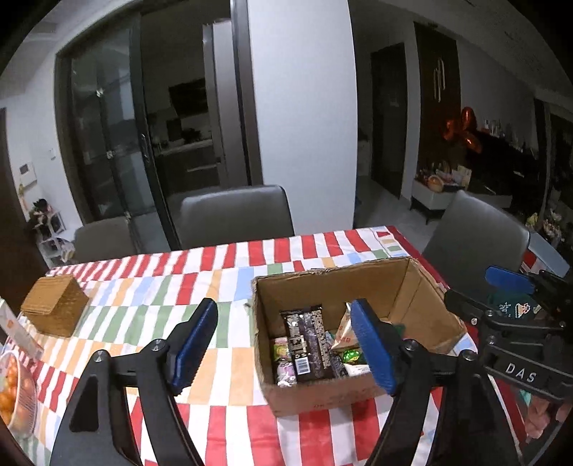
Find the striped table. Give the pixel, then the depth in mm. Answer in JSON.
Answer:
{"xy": [222, 272], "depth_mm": 525}

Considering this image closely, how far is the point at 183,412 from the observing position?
0.790ft

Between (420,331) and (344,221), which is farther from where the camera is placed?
(344,221)

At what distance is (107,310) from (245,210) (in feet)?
1.72

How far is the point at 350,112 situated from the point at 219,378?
1.38 metres

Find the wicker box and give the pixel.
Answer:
[53, 308]

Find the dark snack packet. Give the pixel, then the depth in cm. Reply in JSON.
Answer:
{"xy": [307, 344], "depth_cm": 28.4}

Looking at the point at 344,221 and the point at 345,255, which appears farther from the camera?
the point at 344,221

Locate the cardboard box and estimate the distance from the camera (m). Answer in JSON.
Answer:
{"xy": [423, 297], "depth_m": 0.262}

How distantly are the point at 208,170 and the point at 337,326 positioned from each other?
117.02 inches

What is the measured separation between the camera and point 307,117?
110.6 centimetres

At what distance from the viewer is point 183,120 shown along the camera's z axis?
240.1 cm

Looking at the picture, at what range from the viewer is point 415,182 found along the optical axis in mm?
2094

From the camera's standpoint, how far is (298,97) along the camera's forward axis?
3.398ft

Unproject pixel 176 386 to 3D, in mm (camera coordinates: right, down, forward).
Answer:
(-41, 55, 64)

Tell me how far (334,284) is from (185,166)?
311.9 cm

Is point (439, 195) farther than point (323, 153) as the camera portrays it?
Yes

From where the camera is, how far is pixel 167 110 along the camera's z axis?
2.29m

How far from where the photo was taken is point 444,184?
1778mm

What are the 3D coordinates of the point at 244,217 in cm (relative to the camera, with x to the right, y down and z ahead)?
(-13.0, -8.7, 71.0)

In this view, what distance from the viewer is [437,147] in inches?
74.31
